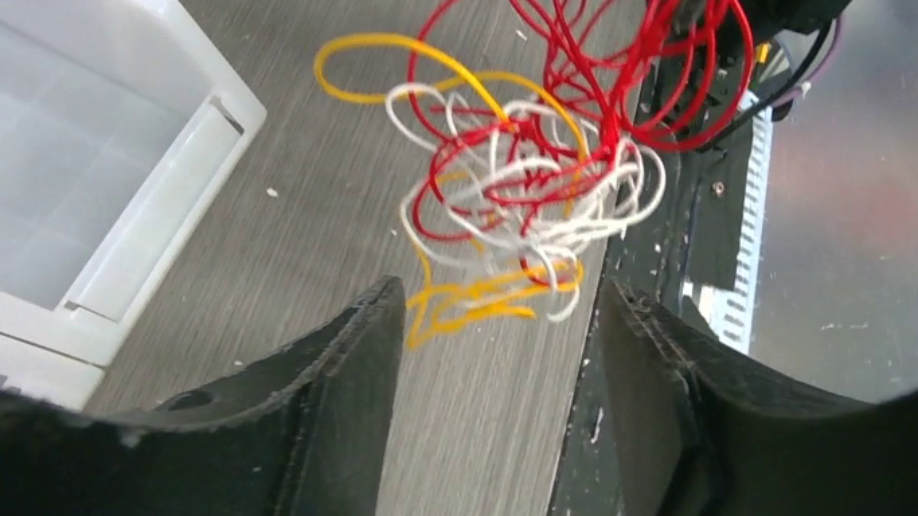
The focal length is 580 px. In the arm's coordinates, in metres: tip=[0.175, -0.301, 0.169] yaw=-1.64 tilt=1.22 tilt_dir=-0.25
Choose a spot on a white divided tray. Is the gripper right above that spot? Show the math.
White divided tray: pixel (108, 113)
Where the gripper would land: (369, 344)
Offset right in the image ≈ -0.124 m
Offset up in the image ≈ 0.094 m
Image right, in the arm's axes = (cos(yaw), sin(yaw)) = (cos(-1.64), sin(-1.64)) = (-0.069, -0.998)
Image up, in the arm's axes = (-sin(yaw), cos(yaw)) = (0.998, -0.069)
Move = offset right * image right + offset up * image up = -0.124 * (-0.069, -0.998) + 0.094 * (0.998, -0.069) = (0.102, 0.117) m
Target = tip + move = (0.175, -0.301) + (0.102, 0.117) = (0.277, -0.184) m
Length of the move = sqrt(0.102^2 + 0.117^2) = 0.155 m
Lined up (within 0.02 m)? 0.155 >= 0.02, so no
